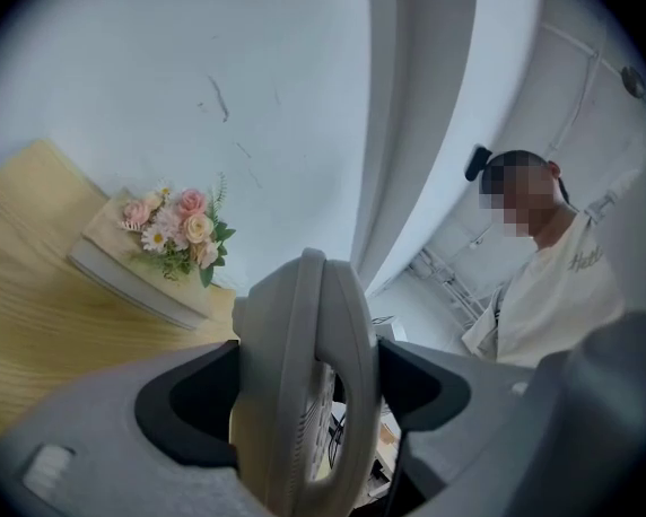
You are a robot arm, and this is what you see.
distance camera the telephone at column 294, row 357
Answer:
I'd say 66 mm.
nearer the camera? the spot at pixel column 316, row 243 or the spot at pixel column 313, row 227
Answer:
The spot at pixel column 313, row 227, by the look of it.
depth from camera for the spot at pixel column 237, row 291
Answer:
I'd estimate 570 mm.
Depth-wise, which is further back, the spot at pixel column 298, row 375 or the spot at pixel column 358, row 168?
Answer:
The spot at pixel column 358, row 168 is the more distant one.
Please tell me whether the spot at pixel column 459, row 286 or the spot at pixel column 320, row 168 is farther from the camera.
Answer:
That's the spot at pixel column 459, row 286.
Could you work out the distance between the telephone at column 294, row 357 and the spot at pixel column 237, row 291?
Answer:
About 589 mm apart.
